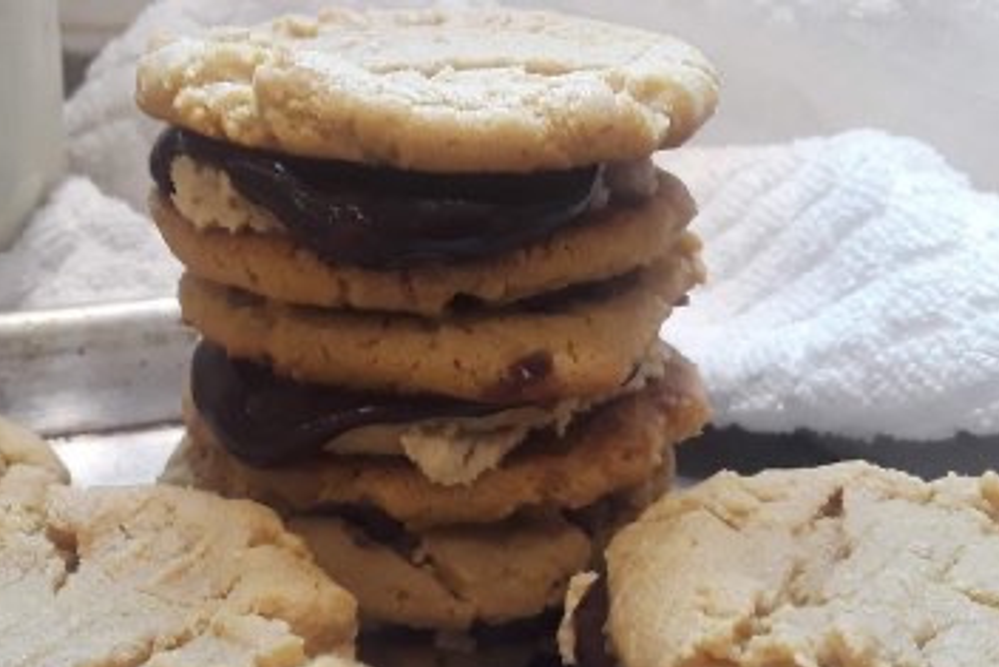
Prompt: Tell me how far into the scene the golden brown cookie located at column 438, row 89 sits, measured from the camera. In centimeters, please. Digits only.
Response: 33.5

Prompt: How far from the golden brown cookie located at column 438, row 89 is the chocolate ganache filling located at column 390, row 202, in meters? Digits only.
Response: 0.016

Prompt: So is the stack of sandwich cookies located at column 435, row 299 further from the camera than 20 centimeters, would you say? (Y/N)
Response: Y

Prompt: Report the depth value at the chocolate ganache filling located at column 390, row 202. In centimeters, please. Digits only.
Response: 33.4

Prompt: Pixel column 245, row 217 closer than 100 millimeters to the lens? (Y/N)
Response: N

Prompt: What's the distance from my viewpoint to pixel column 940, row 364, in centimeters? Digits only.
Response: 41.8

